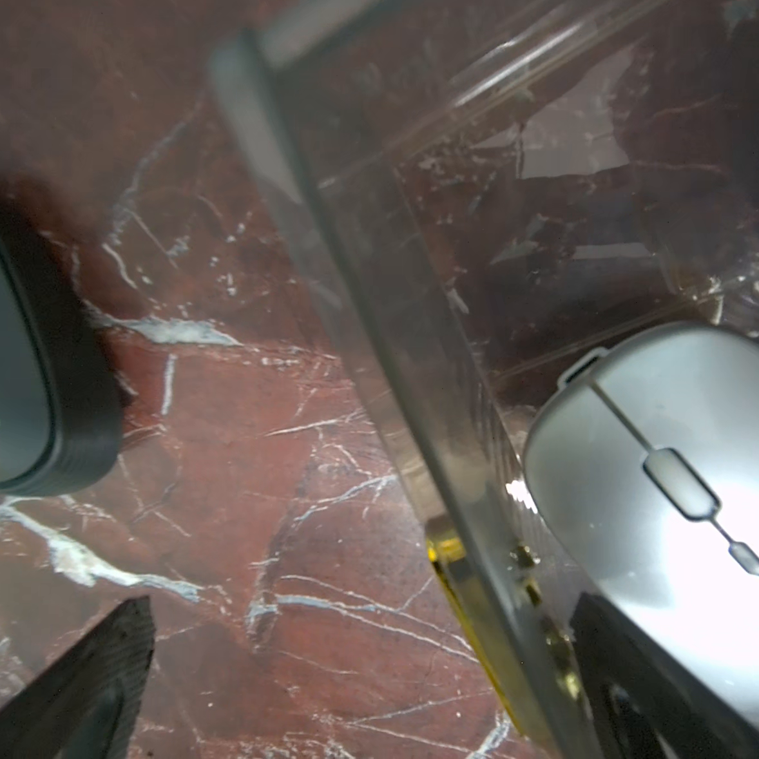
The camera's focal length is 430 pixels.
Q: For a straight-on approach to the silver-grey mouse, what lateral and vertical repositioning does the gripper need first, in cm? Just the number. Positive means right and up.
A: (+8.3, +1.8)
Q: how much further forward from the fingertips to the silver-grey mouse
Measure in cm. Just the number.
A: 1.1
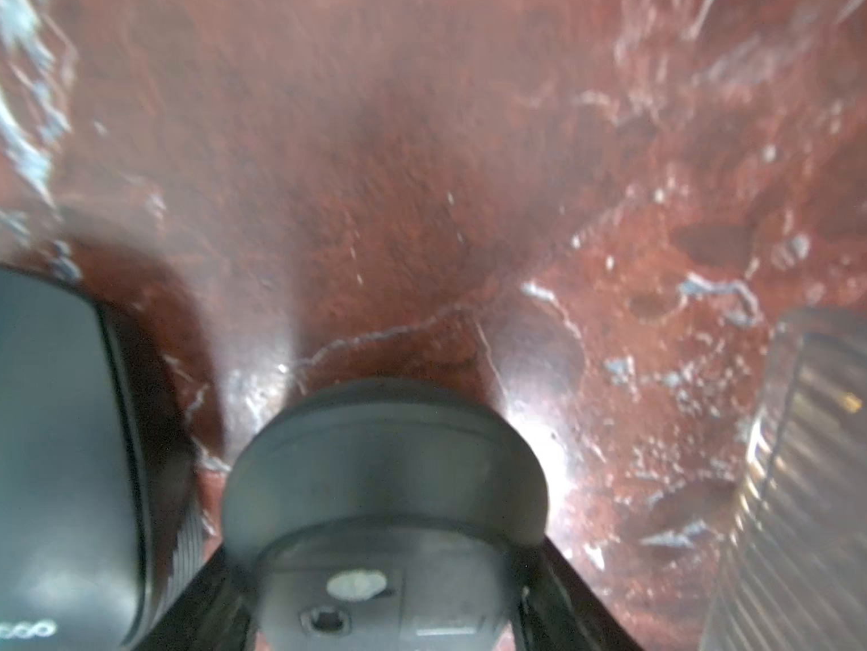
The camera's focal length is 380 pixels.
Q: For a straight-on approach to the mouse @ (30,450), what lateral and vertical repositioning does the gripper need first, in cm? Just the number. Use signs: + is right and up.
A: (-6.8, +3.2)
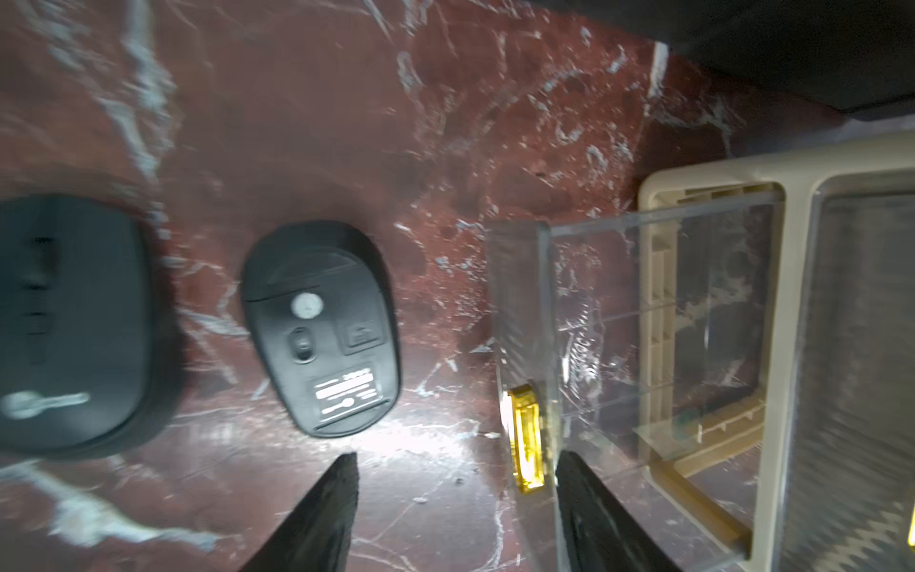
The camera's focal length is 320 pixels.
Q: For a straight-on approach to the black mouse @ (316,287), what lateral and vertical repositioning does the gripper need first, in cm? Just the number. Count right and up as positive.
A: (-5.7, +2.9)
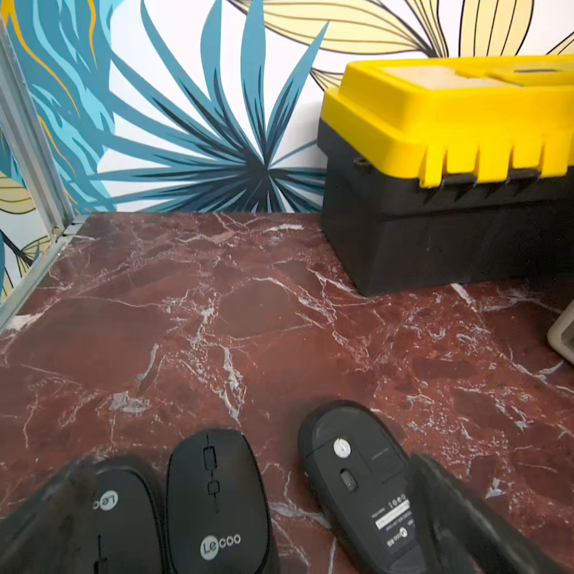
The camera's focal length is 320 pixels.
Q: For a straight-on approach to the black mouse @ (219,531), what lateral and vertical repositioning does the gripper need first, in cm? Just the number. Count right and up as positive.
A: (-1.6, -9.7)
